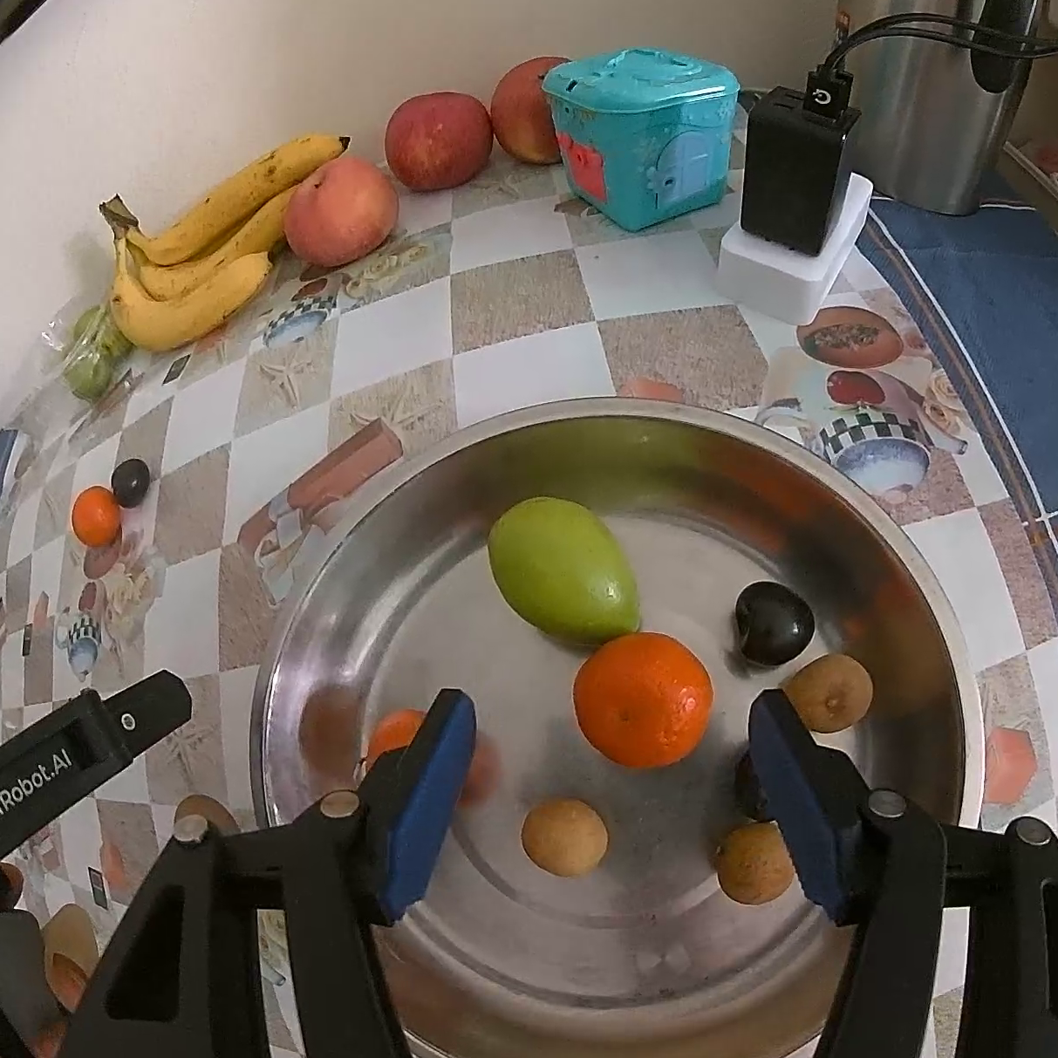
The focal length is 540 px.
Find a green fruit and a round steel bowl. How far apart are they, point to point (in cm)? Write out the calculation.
Green fruit: pixel (559, 566), depth ≈ 15.6 cm
Round steel bowl: pixel (627, 976), depth ≈ 14.2 cm
Gap in the image plane ≈ 14.1 cm
Depth gap = 15.6 - 14.2 = 1.4 cm
Distance = √(gap in the image plane² + depth gap²) = √(14.1² + 1.4²) = 14.2 cm
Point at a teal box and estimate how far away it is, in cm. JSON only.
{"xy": [642, 121], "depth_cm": 17.8}
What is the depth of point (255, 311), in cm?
26.7
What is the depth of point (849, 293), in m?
0.22
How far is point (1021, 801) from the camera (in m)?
0.14
